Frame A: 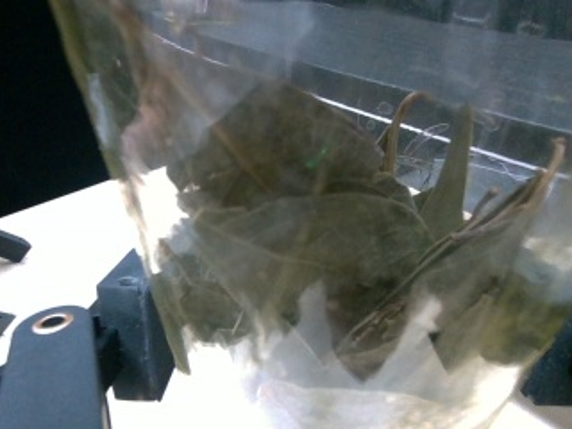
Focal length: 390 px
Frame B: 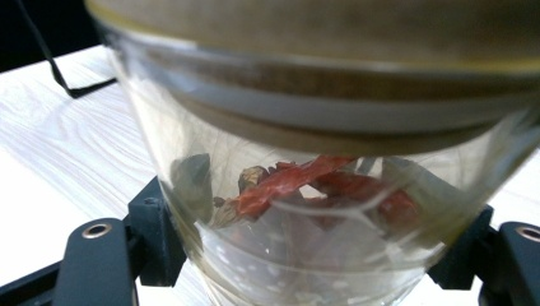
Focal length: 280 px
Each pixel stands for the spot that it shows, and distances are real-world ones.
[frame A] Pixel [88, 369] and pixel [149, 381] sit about 0.02 m from each other.
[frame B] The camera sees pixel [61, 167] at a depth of 0.32 m.
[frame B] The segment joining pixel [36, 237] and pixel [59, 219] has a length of 0.02 m.
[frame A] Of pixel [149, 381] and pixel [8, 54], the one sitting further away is pixel [8, 54].
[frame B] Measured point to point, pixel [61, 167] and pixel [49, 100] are 0.19 m apart.
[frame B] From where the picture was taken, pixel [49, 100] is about 0.43 m away.
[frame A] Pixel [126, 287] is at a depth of 0.07 m.
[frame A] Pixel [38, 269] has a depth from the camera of 0.38 m.
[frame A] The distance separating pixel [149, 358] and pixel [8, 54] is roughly 1.17 m.
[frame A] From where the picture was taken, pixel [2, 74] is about 0.96 m away.
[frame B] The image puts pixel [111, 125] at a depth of 0.38 m.
